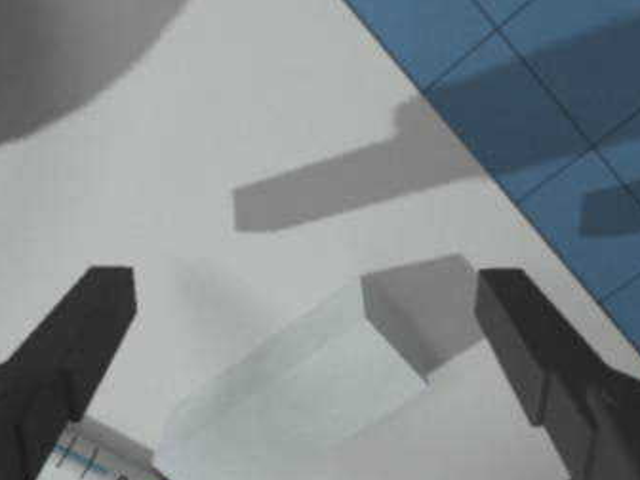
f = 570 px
Tell me whether the pen @ (67, 452) or the point at (174, 406) is closer to the end effector's fingertips. Answer in JSON.
Answer:
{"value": "point at (174, 406)"}
